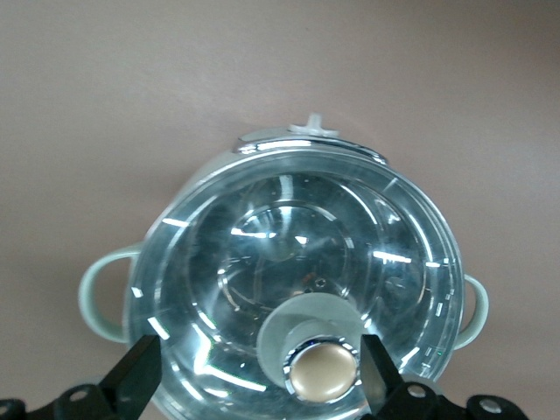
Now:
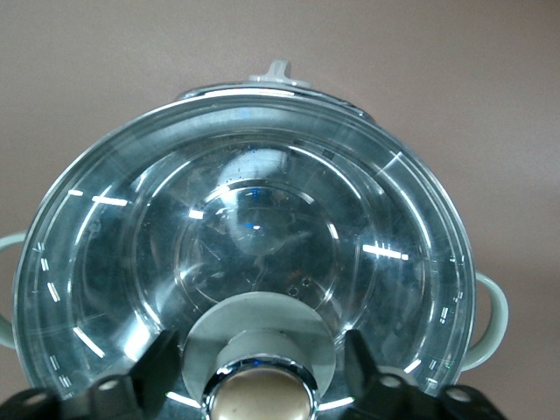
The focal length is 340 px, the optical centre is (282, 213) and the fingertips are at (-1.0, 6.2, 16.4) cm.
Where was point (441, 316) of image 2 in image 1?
[437, 310]
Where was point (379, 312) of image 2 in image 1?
[386, 306]
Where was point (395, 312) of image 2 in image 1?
[399, 306]
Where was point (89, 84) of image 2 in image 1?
[143, 120]
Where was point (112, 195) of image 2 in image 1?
[189, 221]
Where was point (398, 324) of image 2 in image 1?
[401, 315]
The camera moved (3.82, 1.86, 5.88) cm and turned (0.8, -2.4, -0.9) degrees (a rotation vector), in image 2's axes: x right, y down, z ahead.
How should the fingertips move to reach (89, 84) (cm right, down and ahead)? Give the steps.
Same point in image 1: (143, 120)
Lens distortion: small
Corrected for the turn = (143, 120) rotated by (-0.8, 2.4, 0.9) degrees = (161, 124)
Shift in x = 161 - 89 = 72 px
Pixels from centre = 161 - 282 = -121 px
Depth = (focal length * move right - pixels from centre * move ahead) / shift = (340 * 3.82 - (-121) * 5.88) / 72 = (1298.8 - (-711.48)) / 72 = 2010.28 / 72 = 27.9 cm
Right of the camera ≈ -16.0 cm
Down from the camera ≈ -10.7 cm
Offset = (right, down, depth) - fingertips = (-16.0, -10.7, 27.9) - (-1.0, 6.2, 16.4) = (-15.0, -16.9, 11.5) cm
If I closed now, would that point be between the fingertips? no
